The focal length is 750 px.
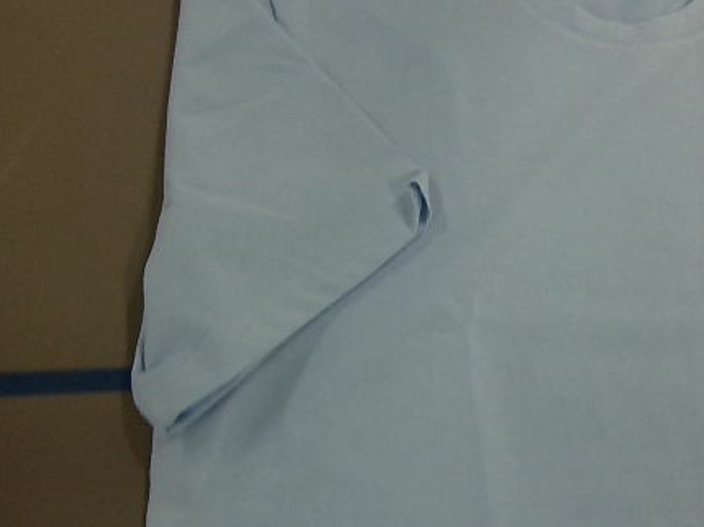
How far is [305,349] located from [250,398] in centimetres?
3.1

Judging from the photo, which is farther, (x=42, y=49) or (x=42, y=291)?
(x=42, y=49)

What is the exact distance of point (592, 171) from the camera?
0.39m

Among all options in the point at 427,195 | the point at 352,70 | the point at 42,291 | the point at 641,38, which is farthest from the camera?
the point at 641,38

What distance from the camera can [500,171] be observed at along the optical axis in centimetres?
38.1

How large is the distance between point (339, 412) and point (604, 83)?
0.24 meters

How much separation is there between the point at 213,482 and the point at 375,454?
6.5 centimetres

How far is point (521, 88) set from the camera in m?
0.41

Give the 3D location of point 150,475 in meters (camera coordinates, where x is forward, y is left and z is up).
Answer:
(0.292, 0.077, -0.082)

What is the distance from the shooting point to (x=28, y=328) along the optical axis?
0.31 meters

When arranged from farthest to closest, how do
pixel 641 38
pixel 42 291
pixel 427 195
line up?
pixel 641 38 → pixel 427 195 → pixel 42 291

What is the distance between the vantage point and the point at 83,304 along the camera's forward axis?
316 mm

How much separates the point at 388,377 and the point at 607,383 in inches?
4.06

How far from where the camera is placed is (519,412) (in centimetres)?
32.8

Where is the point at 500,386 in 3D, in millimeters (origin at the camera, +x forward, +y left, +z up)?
(331, -66, -55)

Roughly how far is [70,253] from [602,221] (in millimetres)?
253

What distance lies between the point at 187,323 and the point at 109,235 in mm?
55

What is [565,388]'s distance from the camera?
1.105 feet

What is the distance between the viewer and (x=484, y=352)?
0.34m

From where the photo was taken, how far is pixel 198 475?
0.29m

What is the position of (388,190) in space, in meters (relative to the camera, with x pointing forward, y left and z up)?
(0.355, -0.017, 0.034)

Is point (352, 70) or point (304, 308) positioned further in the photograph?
point (352, 70)

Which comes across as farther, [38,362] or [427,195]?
[427,195]
